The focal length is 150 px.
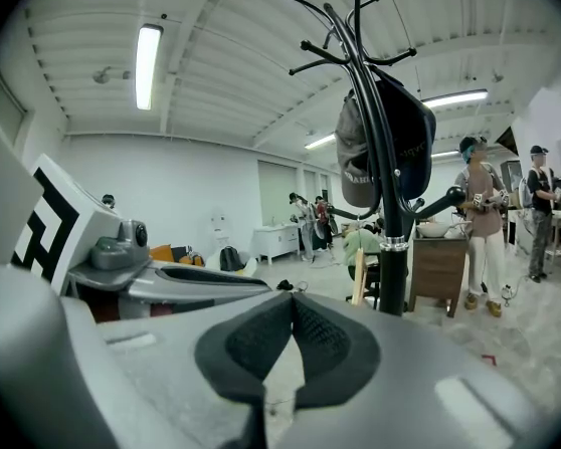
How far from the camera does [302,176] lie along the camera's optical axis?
4531 millimetres

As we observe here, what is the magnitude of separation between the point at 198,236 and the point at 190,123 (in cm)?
221.1

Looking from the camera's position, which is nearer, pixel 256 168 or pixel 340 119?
pixel 340 119

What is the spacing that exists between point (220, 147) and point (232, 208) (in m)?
1.412

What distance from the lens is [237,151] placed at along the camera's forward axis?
3.319m

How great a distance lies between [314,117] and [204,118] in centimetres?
208.6

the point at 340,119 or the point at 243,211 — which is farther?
the point at 243,211

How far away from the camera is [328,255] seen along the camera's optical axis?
11.602ft

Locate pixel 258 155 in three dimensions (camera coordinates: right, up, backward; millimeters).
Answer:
(-570, 1766, -3655)

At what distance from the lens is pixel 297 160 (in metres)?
4.208

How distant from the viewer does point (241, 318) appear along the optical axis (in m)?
0.068

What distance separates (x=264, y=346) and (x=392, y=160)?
295 millimetres

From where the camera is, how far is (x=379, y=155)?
0.741ft

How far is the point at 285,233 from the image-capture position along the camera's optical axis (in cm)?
356.3

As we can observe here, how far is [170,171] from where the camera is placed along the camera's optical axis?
2483mm

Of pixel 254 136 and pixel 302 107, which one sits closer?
pixel 302 107

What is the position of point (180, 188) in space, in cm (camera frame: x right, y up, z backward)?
(-192.4, 67.2, -261.1)

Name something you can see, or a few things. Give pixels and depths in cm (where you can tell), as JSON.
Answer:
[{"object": "grey cap", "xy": [358, 157], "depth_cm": 28.7}, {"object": "wooden cabinet", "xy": [440, 268]}, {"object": "coat stand", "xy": [392, 211], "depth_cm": 22.4}]
